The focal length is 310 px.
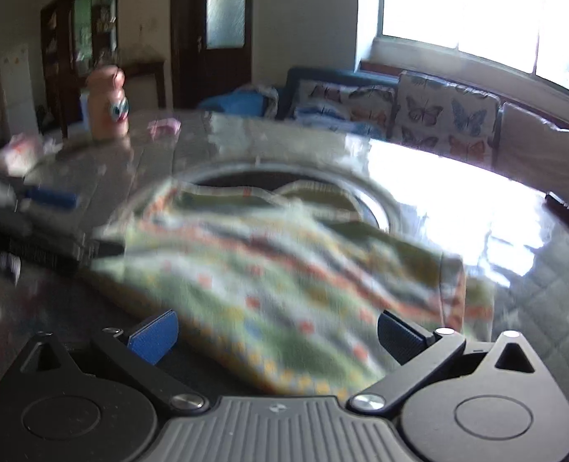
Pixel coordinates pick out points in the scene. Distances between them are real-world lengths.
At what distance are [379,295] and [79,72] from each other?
5.144m

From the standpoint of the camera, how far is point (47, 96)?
3.509 m

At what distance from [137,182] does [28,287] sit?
8.37 inches

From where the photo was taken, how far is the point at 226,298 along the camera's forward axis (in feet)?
0.631

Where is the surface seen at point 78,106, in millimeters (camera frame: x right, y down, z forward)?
(-3077, -1906, 3614)

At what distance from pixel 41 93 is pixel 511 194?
558.7 cm

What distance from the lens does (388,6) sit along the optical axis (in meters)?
2.024

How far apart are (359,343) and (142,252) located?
0.181 meters

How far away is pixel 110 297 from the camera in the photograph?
201mm

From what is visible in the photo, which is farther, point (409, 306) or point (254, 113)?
point (254, 113)

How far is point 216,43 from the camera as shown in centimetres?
245.6

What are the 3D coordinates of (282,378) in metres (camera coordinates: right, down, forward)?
(-0.001, 0.080, 0.154)

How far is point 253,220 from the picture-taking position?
273 mm

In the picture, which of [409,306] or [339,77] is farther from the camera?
[339,77]

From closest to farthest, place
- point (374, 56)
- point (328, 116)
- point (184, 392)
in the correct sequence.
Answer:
point (184, 392) → point (328, 116) → point (374, 56)

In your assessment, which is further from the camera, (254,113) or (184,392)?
(254,113)

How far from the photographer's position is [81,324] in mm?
182

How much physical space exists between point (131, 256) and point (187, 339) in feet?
0.325

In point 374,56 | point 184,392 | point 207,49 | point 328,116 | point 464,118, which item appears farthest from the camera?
point 207,49

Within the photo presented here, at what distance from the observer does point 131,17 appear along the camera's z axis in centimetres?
228.6

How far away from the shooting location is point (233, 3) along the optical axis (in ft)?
7.173

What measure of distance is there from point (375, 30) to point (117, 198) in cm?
260.0

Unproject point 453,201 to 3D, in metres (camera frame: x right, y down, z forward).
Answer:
(0.226, -0.040, 0.368)
